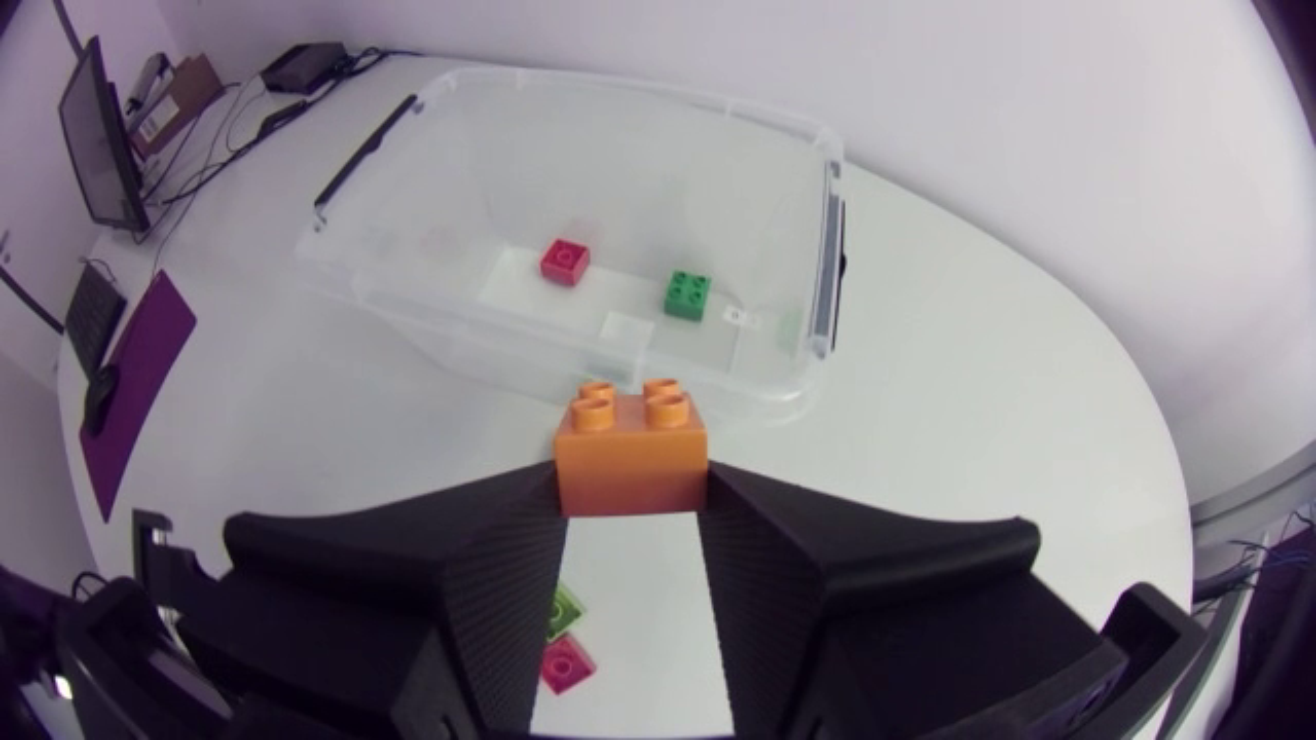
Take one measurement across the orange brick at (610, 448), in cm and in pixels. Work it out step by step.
Real span ≈ 3.1 cm
Edge pixels: (554, 451), (706, 445)
Span in pixels = √((706 - 554)² + (451 - 445)²) = 152 px
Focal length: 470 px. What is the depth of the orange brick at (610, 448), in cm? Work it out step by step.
Depth = focal length · real span / span in pixels = 470 · 3.1 / 152 = 9.6 cm
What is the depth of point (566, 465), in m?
0.092
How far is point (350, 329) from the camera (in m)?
0.388
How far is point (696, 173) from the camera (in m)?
0.300
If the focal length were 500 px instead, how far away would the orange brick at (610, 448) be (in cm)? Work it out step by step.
Depth = focal length · real span / span in pixels = 500 · 3.1 / 152 = 10.2 cm
